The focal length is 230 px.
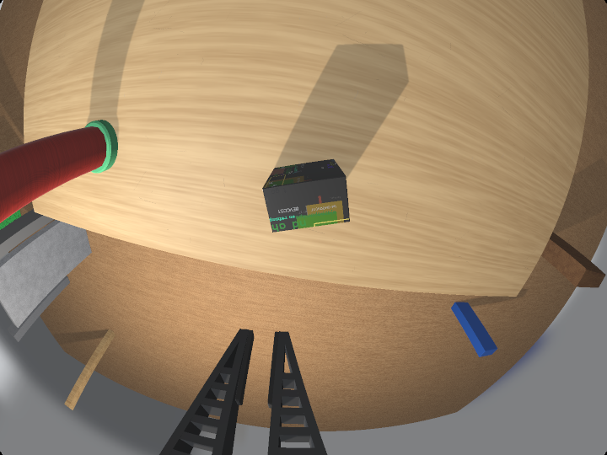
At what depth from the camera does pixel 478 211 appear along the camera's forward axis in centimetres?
32.8

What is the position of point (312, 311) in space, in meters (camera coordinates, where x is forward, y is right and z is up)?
(1.611, 0.064, -0.602)

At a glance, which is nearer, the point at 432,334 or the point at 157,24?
the point at 157,24

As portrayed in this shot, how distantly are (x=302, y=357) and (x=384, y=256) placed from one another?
1900 mm

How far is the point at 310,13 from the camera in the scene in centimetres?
21.0

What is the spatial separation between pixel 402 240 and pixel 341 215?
0.18m

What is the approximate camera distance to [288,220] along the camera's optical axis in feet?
0.76

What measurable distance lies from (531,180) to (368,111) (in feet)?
1.20

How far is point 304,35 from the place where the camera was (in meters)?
0.23

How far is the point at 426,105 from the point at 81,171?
1.632 feet

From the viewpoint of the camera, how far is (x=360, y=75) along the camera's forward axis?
248 mm

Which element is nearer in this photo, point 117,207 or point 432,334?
point 117,207

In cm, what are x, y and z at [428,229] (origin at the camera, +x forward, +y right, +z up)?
(34.4, 20.3, -0.3)

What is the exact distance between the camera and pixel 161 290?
61.49 inches

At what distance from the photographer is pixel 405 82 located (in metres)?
0.25

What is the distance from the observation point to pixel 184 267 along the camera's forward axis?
145.4 centimetres

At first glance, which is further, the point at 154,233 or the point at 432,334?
the point at 432,334
